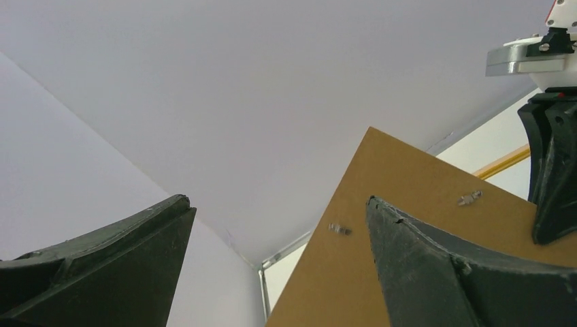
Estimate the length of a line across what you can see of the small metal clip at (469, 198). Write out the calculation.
Real span ≈ 2.3 cm
Edge pixels: (457, 203), (482, 194)
Apparent span = sqrt((482 - 457)^2 + (203 - 194)^2) = 27 px
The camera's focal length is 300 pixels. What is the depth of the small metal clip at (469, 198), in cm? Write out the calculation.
Distance from the camera = focal length * real span / apparent span = 300 * 2.3 / 27 = 25.6 cm
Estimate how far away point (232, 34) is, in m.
0.610
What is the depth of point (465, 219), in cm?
25.9
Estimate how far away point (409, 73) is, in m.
0.729
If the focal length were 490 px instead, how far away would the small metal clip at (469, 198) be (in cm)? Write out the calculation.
Distance from the camera = focal length * real span / apparent span = 490 * 2.3 / 27 = 41.7 cm
